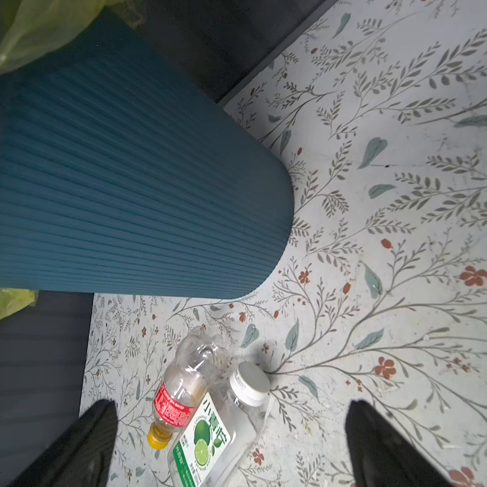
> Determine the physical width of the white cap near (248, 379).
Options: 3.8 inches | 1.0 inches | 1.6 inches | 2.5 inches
1.6 inches
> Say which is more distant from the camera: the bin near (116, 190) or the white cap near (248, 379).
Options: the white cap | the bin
the white cap
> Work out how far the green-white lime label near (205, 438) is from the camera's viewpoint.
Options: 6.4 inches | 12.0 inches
12.0 inches
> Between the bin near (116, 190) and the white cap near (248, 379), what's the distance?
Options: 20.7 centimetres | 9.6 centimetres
20.7 centimetres
